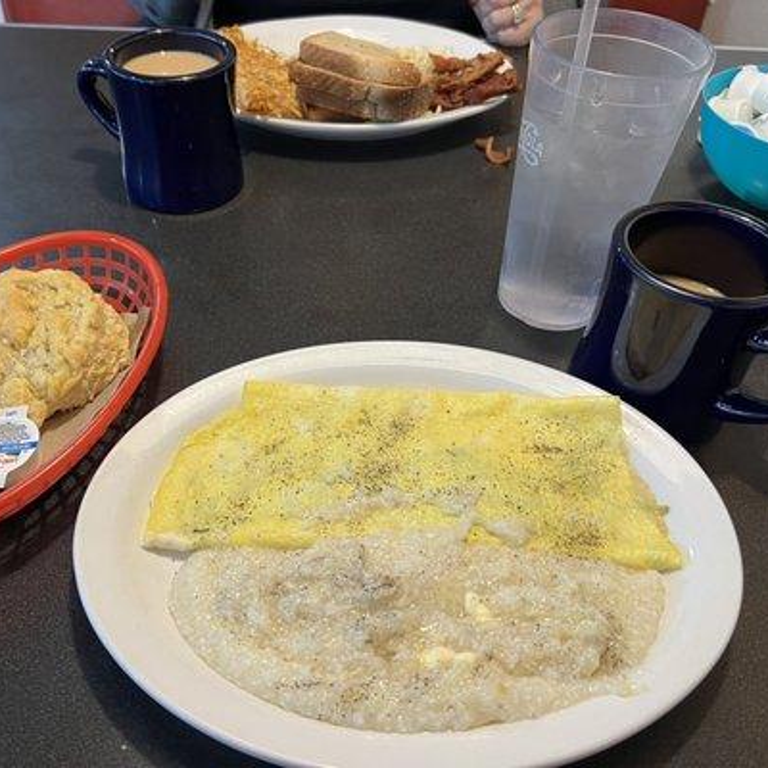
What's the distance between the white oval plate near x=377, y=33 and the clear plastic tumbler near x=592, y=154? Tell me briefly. Roughly 12 inches.
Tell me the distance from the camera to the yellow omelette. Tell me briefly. Maybe 20 inches.
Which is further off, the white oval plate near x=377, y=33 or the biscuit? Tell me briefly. The white oval plate, I'd say.
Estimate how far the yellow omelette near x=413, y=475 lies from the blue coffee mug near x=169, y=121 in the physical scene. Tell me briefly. ~10 inches
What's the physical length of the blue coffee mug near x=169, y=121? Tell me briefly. I make the blue coffee mug near x=169, y=121 about 4 inches.
